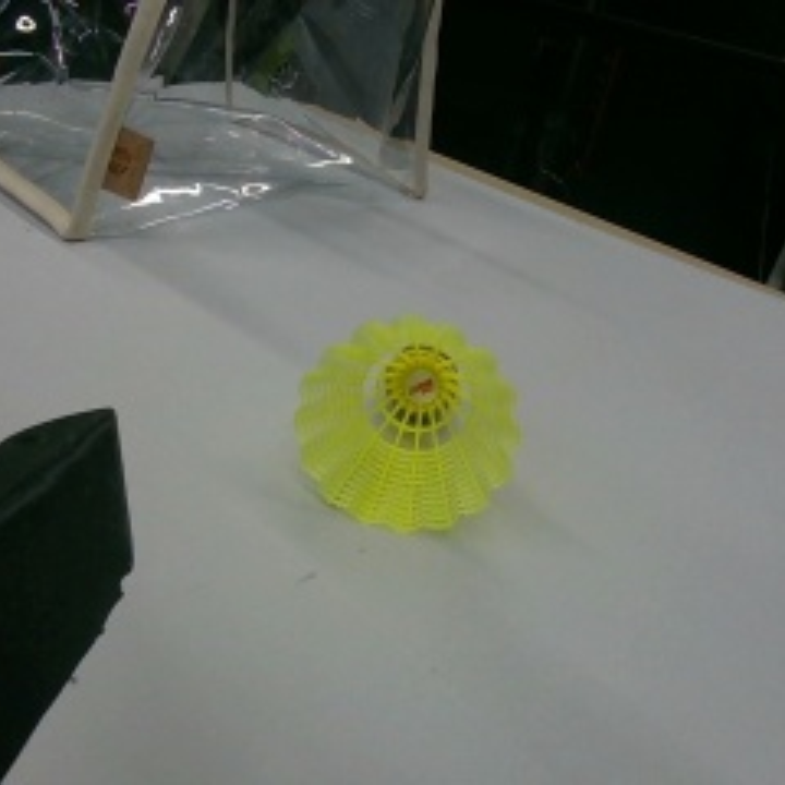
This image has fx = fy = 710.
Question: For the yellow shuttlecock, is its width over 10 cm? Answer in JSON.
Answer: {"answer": false}

